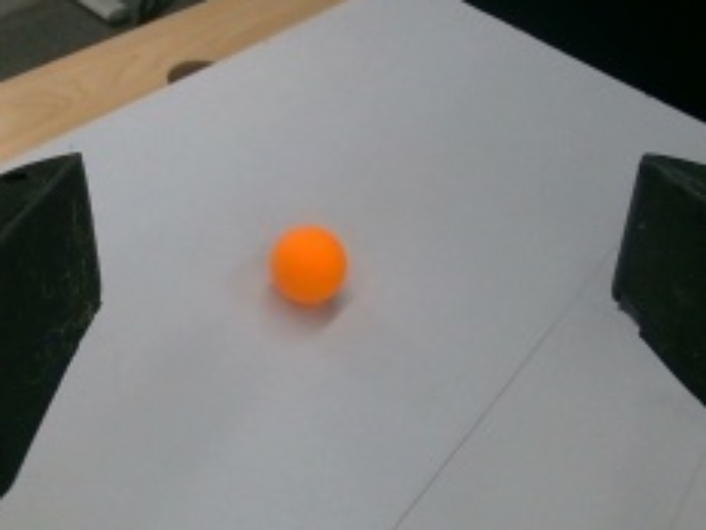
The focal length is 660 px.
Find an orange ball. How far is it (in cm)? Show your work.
Location: (308, 263)
Edge pixels: (308, 226), (308, 303)
Apparent size = 303 - 226 = 77 px
Physical size ~ 3.9 cm
Depth = focal length * physical size / apparent size = 660 * 3.9 / 77 = 33.4 cm
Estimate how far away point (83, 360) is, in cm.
31.3
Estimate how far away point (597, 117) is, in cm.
51.4
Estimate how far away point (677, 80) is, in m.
0.982
